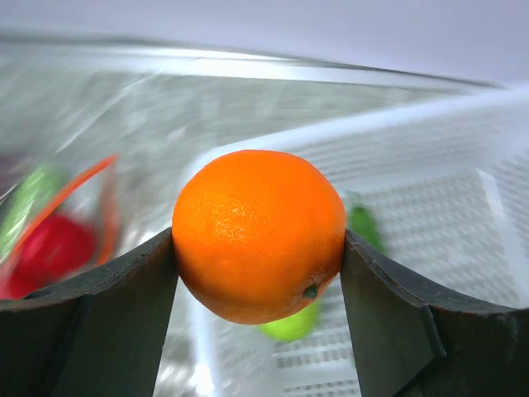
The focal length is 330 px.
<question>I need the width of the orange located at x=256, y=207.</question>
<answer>6.9 cm</answer>
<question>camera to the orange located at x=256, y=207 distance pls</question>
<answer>11.7 cm</answer>
